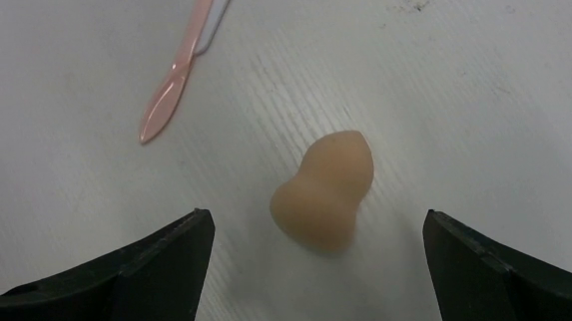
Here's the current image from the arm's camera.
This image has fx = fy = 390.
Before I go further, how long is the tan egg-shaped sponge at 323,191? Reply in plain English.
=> Roughly 5.2cm.
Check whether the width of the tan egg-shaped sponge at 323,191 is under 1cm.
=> No.
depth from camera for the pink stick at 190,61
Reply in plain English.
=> Its depth is about 19.6cm.
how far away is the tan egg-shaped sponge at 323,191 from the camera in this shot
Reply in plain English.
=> I'd estimate 16.0cm.
